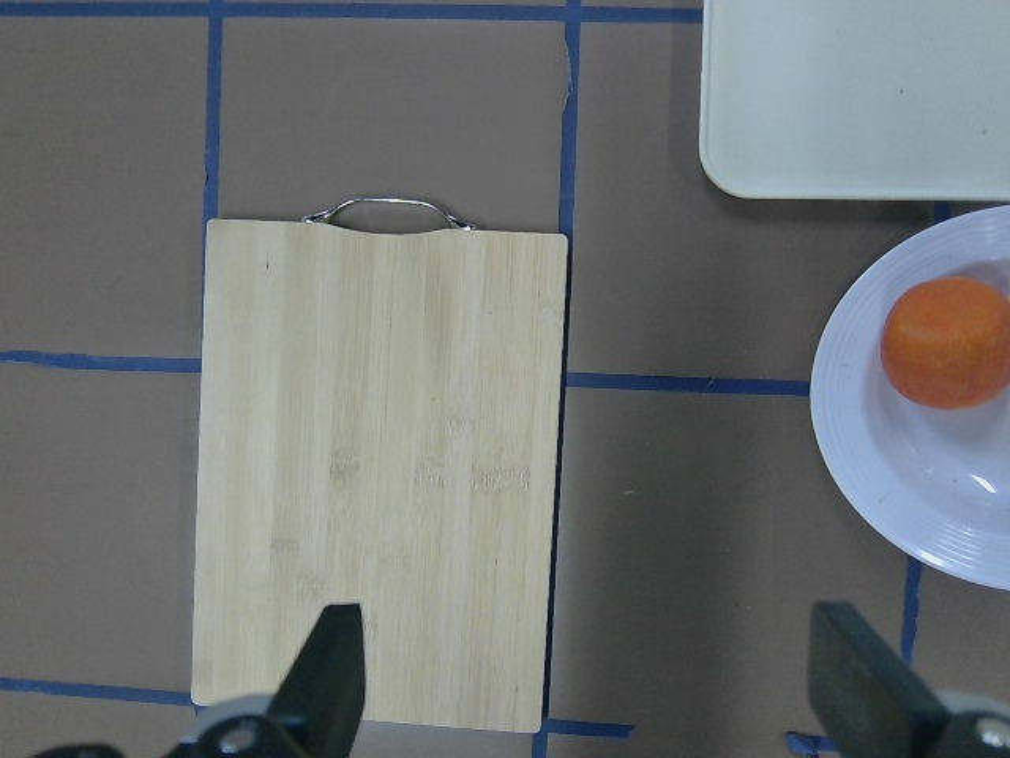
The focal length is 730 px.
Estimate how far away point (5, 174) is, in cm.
51.1
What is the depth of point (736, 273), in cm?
48.2
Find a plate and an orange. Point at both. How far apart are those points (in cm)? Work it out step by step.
Plate: pixel (923, 472), depth ≈ 47.0 cm
Orange: pixel (944, 346), depth ≈ 43.0 cm
Offset across the image ≈ 8.0 cm
Depth offset = 47.0 - 43.0 = 4.0 cm
Total distance = sqrt(offset across the image^2 + depth offset^2) = sqrt(8.0^2 + 4.0^2) = 8.9 cm
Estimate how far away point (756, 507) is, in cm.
48.7
